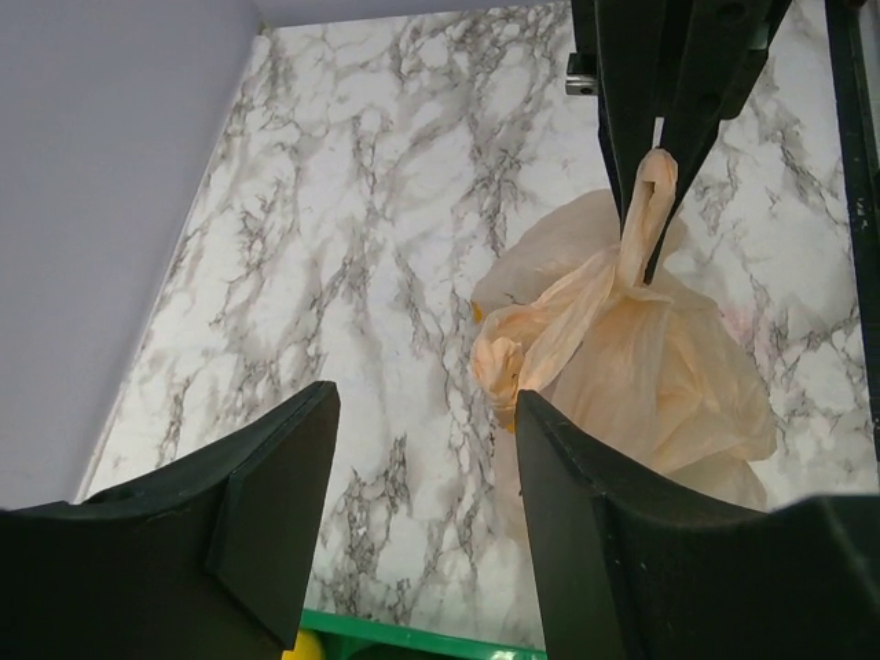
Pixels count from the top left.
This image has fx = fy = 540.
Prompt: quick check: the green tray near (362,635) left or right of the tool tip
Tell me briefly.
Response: left

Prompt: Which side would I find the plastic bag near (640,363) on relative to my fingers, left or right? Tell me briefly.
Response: Going by the photo, right.

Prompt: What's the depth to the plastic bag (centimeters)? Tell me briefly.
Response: 25 cm.

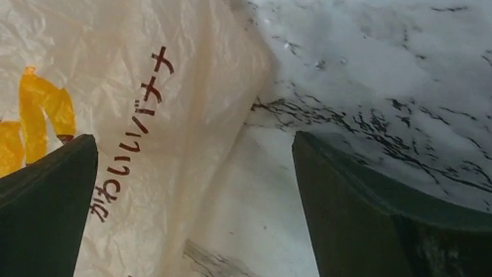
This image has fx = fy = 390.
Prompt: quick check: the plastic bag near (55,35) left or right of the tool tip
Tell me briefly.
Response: left

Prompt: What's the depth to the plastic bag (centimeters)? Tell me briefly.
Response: 16 cm.

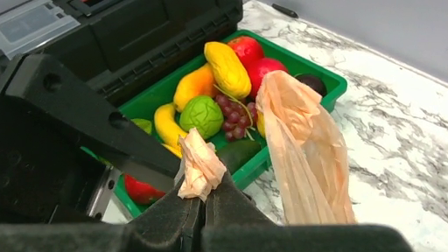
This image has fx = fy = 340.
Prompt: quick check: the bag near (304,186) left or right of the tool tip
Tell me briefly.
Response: right

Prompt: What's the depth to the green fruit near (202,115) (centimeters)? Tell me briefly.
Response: 53 cm.

